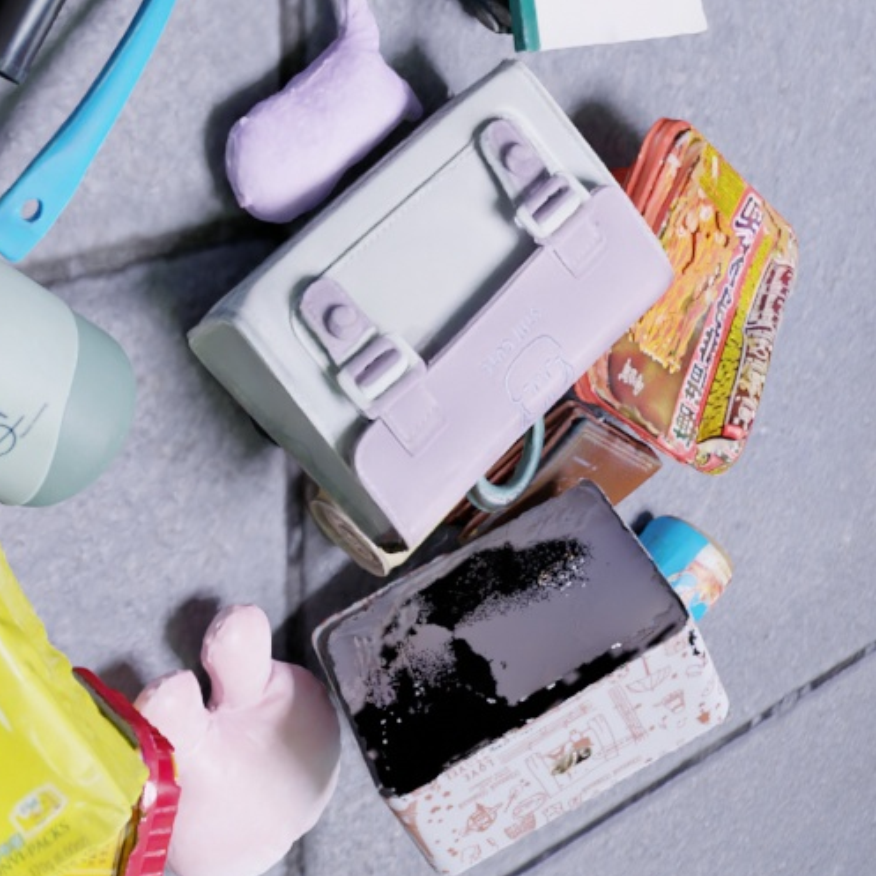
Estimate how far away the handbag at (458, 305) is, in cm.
76.2
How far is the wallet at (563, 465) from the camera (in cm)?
91.6
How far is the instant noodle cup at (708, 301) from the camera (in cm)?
92.1
